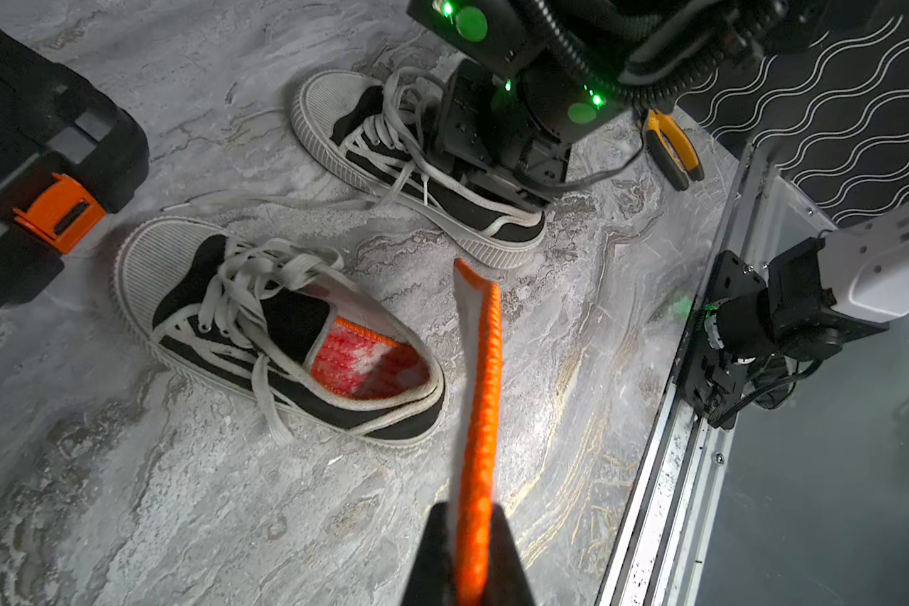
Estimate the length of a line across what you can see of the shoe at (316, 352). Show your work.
Physical span ≈ 23.1 cm
Edges: (135, 231), (431, 430)
Span in the image = √((431 - 135)² + (430 - 231)²) = 357 px
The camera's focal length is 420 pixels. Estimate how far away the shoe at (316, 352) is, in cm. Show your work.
Distance from the camera = focal length × physical span / span in the image = 420 × 23.1 / 357 = 27.2 cm
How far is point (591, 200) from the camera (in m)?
0.48
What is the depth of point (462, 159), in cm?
33.9
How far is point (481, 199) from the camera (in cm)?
35.7
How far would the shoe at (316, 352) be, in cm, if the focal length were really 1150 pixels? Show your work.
Distance from the camera = focal length × physical span / span in the image = 1150 × 23.1 / 357 = 74.4 cm
